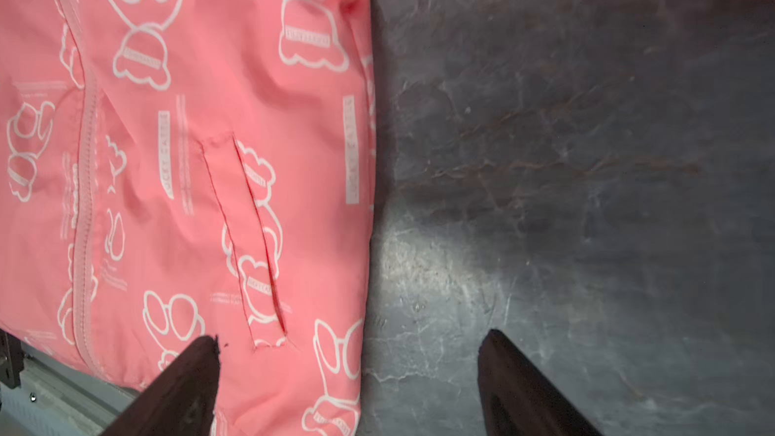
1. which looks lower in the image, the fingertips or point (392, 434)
Point (392, 434)
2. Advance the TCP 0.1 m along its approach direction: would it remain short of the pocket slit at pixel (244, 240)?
No
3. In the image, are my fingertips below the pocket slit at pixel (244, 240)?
Yes
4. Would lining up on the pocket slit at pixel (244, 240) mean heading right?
No
